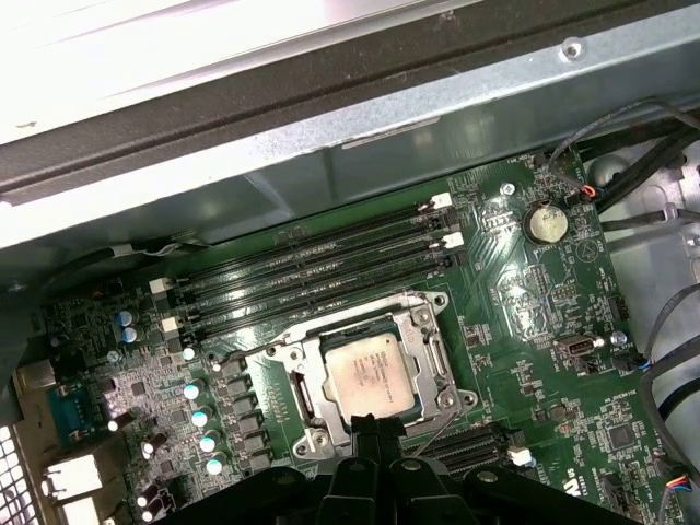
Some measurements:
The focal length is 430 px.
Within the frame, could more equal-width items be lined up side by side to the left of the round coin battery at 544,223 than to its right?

Yes

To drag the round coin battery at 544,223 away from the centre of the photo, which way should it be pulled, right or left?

Right

